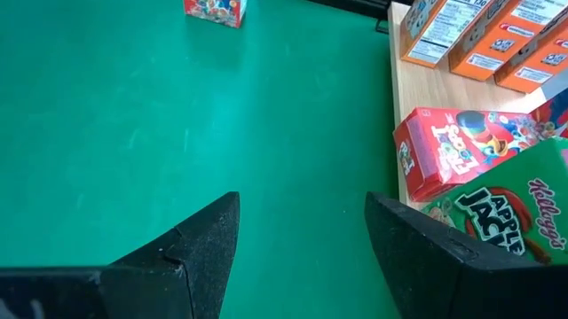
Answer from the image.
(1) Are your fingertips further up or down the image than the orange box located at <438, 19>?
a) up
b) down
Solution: b) down
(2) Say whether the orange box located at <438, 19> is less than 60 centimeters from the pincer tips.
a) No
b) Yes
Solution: b) Yes
